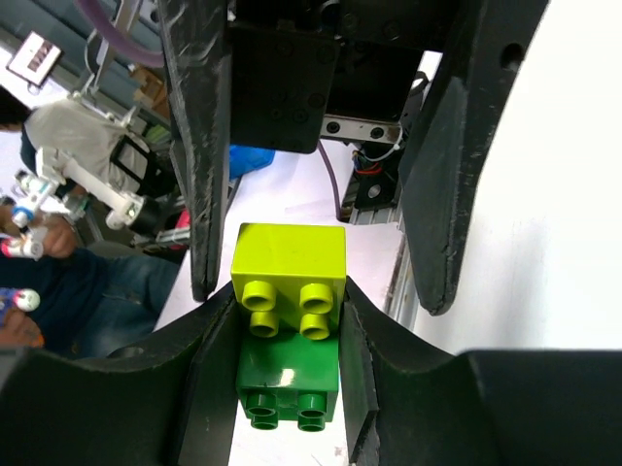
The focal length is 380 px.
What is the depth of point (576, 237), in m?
0.322
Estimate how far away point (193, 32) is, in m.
0.100
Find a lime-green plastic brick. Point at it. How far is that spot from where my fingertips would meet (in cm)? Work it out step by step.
Where the fingertips would meet: pixel (295, 281), depth ≈ 14.9 cm
Lime-green plastic brick: pixel (288, 269), depth ≈ 10.3 cm
Ahead = object depth - fingertip depth = 10.3 - 14.9 = -4.6 cm
Right of the fingertips ≈ 0.0 cm
Down from the fingertips ≈ -0.8 cm
Distance = √(ahead² + right² + down²) = √((-4.6)² + 0.0² + (-0.8)²) = 4.7 cm
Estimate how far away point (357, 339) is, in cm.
9.4
